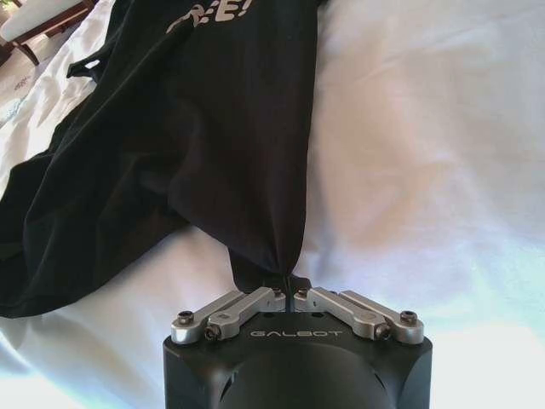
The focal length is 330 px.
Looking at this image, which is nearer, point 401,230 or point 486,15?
point 401,230

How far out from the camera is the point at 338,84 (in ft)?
1.013

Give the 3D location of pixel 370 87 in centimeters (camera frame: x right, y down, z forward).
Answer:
(8.7, -10.3, 28.5)

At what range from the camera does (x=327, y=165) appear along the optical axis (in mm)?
264

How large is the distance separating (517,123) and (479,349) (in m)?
0.141

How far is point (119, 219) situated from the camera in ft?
0.995

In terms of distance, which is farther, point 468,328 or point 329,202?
point 329,202

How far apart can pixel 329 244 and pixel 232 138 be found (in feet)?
0.438

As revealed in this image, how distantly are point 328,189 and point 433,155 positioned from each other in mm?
76

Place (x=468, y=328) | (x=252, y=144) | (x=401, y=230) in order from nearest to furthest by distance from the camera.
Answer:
(x=468, y=328) < (x=401, y=230) < (x=252, y=144)

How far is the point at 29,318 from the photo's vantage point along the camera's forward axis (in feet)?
1.022

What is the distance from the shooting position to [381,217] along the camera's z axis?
0.223 m

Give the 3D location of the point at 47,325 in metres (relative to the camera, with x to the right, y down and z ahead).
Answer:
(-0.200, 0.107, 0.299)

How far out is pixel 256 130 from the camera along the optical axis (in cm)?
29.3

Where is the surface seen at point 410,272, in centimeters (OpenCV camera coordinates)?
(8.6, 4.0, 20.1)

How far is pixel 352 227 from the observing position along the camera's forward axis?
22.9cm

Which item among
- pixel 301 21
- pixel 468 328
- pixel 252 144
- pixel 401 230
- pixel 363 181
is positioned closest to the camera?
pixel 468 328

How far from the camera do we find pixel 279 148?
0.267m

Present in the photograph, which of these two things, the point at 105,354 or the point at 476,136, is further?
the point at 105,354

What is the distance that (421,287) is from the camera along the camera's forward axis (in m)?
0.195

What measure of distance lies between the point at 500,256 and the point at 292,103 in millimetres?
193

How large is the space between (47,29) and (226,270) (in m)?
3.924

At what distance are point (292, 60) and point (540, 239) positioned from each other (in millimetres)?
247
